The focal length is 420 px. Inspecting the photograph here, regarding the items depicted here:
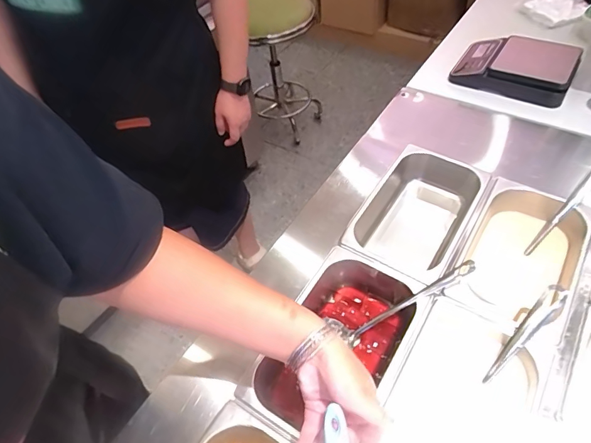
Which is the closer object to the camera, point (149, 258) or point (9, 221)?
point (9, 221)

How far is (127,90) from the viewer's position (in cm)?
80.9

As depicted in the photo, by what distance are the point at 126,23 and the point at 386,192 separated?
0.54 m

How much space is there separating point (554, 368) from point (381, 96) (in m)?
1.57

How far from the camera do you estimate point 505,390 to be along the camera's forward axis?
0.50m

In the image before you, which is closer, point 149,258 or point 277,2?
point 149,258

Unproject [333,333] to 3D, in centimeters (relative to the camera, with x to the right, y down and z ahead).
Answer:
(3.7, 11.1, 41.8)

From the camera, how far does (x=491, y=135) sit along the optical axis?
0.74m

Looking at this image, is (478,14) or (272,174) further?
(272,174)

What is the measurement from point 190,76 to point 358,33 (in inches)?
58.50

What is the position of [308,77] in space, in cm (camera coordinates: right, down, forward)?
(6.5, -72.2, 212.8)

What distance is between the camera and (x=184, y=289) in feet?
1.28

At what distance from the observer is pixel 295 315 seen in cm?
42.0

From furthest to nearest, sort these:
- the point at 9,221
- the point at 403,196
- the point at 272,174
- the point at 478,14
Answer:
the point at 272,174, the point at 478,14, the point at 403,196, the point at 9,221

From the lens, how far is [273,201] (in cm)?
172.1

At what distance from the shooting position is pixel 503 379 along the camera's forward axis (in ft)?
1.65

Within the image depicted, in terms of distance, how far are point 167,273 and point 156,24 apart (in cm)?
51.7

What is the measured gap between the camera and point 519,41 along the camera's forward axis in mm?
791

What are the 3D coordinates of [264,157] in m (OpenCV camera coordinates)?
(-0.139, -0.289, 1.912)

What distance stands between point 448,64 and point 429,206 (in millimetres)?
328

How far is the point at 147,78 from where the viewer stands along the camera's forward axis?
79.6cm

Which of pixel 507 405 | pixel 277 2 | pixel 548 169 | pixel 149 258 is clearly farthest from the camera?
pixel 277 2

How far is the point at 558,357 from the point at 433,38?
1.59 meters
